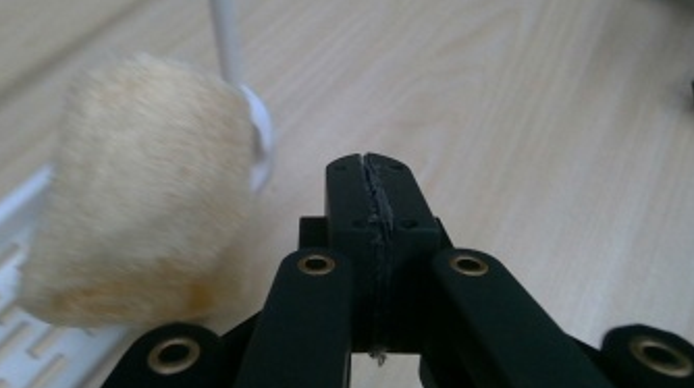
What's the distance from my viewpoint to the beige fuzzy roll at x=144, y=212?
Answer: 12.6 centimetres from the camera.
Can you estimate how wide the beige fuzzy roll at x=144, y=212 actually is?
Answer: That'd be about 5.5 centimetres.
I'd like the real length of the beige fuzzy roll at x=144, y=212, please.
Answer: I'd guess 8.2 centimetres.
